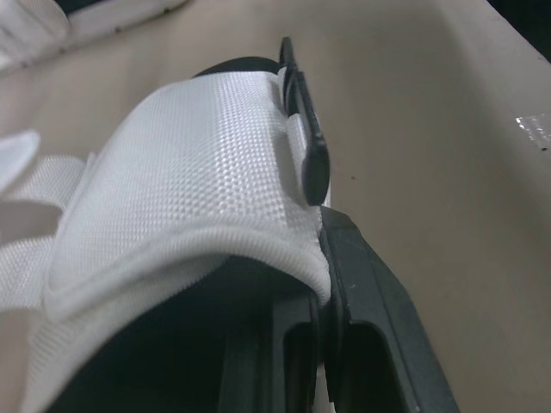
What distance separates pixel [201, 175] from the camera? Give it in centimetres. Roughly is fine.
7 centimetres or so.

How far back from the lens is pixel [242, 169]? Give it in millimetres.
About 69 millimetres.

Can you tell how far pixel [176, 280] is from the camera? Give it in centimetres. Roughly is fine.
Depth: 6 centimetres.

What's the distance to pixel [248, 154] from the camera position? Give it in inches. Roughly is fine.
Pixel [248, 154] sits about 3 inches away.

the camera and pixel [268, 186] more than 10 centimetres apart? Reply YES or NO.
NO

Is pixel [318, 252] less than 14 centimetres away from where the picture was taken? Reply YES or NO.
YES

